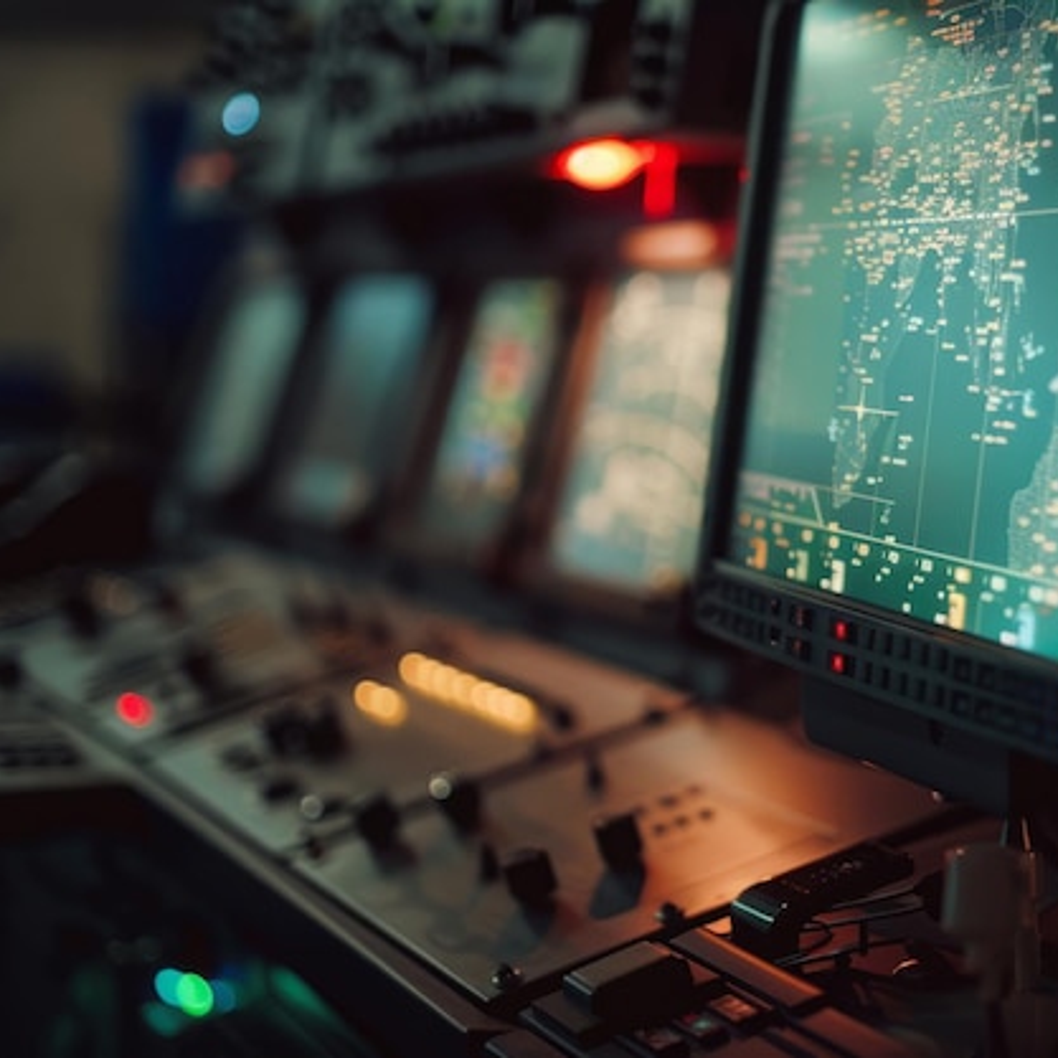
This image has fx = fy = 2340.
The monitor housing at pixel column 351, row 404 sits 5.5 ft from the camera.
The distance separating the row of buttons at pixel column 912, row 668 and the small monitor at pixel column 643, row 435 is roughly 1.6 ft.
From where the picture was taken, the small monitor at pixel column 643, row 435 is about 4.5 ft away.
